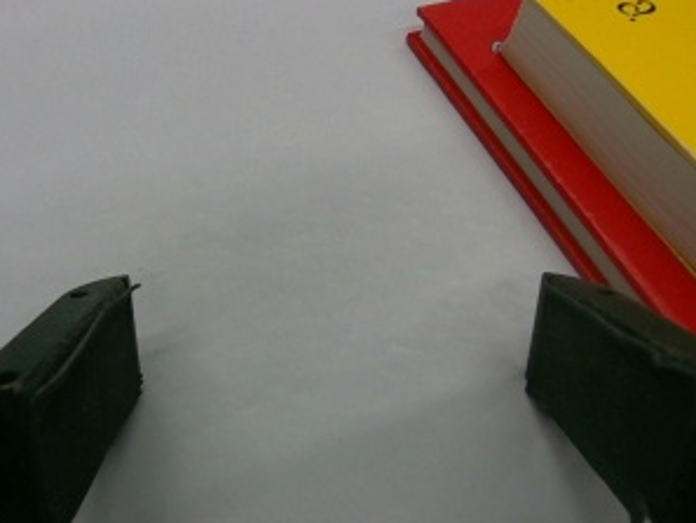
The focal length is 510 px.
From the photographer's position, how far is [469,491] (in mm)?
93

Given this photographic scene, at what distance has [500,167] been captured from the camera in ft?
0.438

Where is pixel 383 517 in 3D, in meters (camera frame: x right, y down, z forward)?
(0.006, 0.045, 0.089)

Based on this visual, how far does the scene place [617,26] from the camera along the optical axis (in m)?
0.120

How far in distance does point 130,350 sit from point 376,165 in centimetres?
7.7

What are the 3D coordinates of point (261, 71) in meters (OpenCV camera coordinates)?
(-0.026, -0.055, 0.147)

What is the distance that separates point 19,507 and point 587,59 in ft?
0.428

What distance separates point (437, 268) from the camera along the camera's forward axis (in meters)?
0.117

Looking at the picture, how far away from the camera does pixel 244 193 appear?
12.3 cm

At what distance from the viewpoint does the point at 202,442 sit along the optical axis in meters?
0.092

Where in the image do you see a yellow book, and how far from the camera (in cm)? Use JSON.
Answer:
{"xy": [690, 116], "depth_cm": 10.6}

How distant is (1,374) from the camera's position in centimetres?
5.6

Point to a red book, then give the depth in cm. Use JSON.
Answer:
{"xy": [558, 137], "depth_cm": 12.5}

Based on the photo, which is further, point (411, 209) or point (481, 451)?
point (411, 209)

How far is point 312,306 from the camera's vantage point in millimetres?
109

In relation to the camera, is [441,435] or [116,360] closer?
[116,360]

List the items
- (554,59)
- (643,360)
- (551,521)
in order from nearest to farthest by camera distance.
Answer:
1. (643,360)
2. (551,521)
3. (554,59)

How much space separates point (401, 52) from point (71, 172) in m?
0.100

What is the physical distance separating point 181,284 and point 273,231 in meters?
0.024
